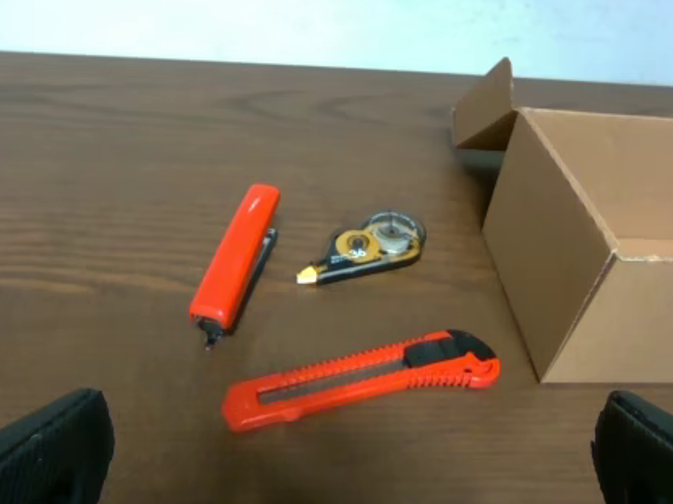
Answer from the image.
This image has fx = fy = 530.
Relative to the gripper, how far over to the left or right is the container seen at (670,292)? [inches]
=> 5.7 in to the right
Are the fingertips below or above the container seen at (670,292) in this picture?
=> below
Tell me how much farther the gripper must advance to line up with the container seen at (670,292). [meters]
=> 0.131 m
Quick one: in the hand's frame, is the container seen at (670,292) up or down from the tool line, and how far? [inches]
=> 2.2 in down
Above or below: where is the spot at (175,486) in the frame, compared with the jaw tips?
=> below
